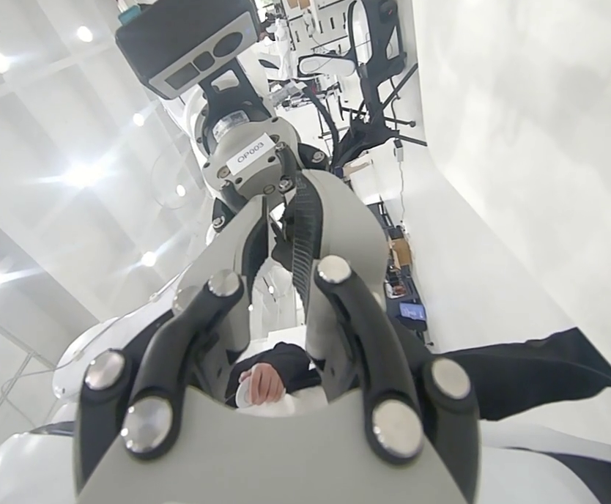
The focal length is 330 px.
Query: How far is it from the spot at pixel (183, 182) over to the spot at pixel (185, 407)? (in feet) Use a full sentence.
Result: In the real scene, the spot at pixel (183, 182) and the spot at pixel (185, 407) are separated by 22.1 feet, point to point.
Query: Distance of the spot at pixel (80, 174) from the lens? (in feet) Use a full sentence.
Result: From the viewpoint of this photo, the spot at pixel (80, 174) is 14.6 feet away.
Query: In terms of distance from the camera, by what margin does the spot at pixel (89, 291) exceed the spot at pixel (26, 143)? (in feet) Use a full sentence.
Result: The depth of the spot at pixel (89, 291) minus the depth of the spot at pixel (26, 143) comes out to 2.7 feet.
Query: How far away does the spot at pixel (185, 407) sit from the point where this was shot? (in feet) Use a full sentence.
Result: From the viewpoint of this photo, the spot at pixel (185, 407) is 0.2 feet away.
